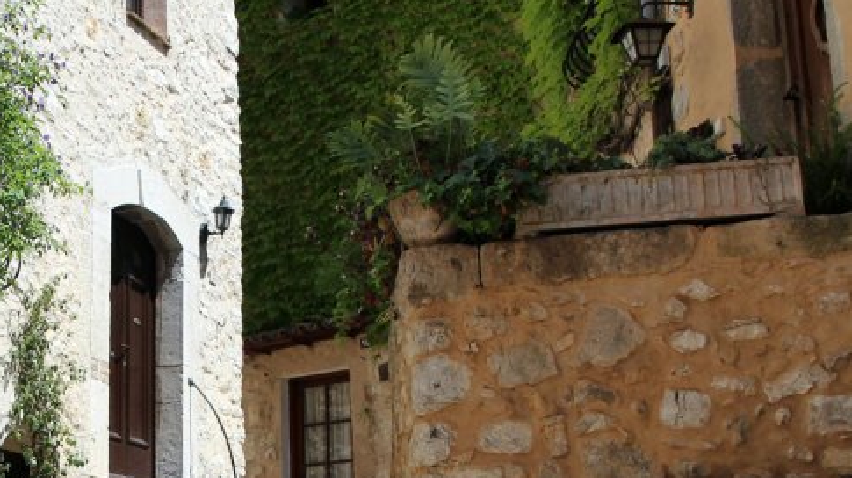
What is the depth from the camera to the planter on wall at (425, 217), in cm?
475.0
